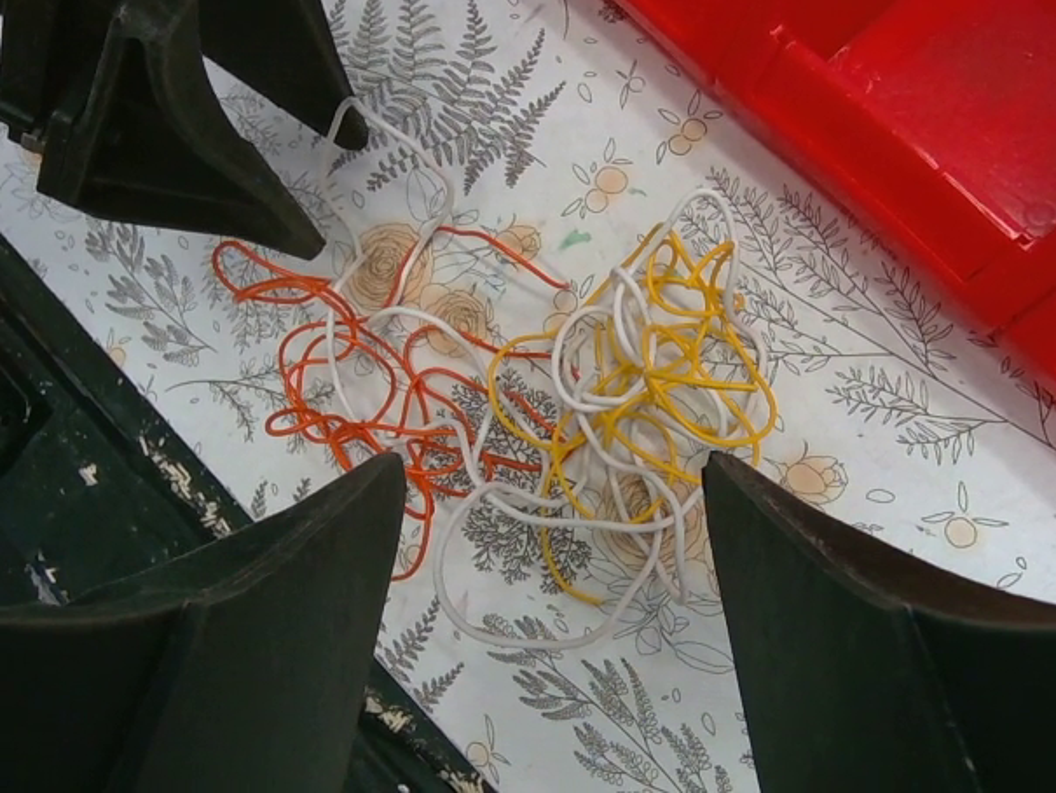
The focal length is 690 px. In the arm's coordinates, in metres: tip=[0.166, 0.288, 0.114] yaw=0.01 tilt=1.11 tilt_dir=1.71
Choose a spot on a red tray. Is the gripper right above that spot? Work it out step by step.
Red tray: pixel (939, 86)
Going straight down, the gripper lands at: (627, 496)
Offset right in the picture ≈ 0.114 m
Offset up in the picture ≈ 0.141 m
Picture right, in the arm's axes = (cos(yaw), sin(yaw)) = (cos(0.01), sin(0.01)) = (1.000, 0.010)
Picture up, in the arm's axes = (-sin(yaw), cos(yaw)) = (-0.010, 1.000)
Move = offset right * picture right + offset up * picture up = 0.114 * (1.000, 0.010) + 0.141 * (-0.010, 1.000) = (0.113, 0.142) m
Goal = tip + move = (0.166, 0.288) + (0.113, 0.142) = (0.279, 0.430) m
Length of the move = sqrt(0.113^2 + 0.142^2) = 0.181 m
Lined up (within 0.02 m)? 0.181 >= 0.02, so no
